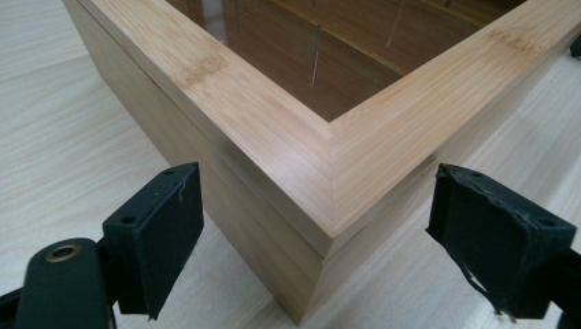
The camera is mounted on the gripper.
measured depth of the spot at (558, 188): 18.7 cm
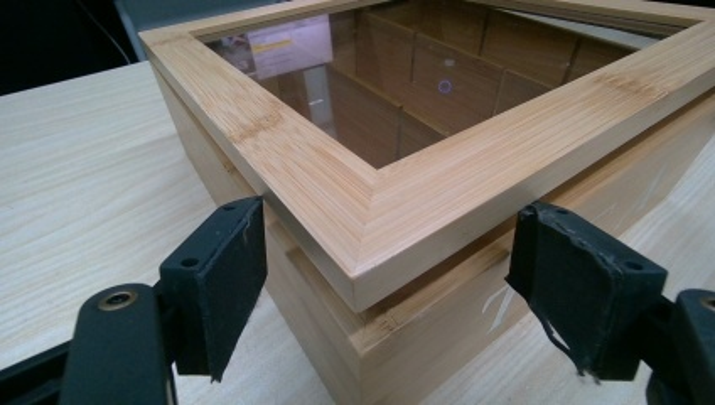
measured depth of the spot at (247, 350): 16.2 cm
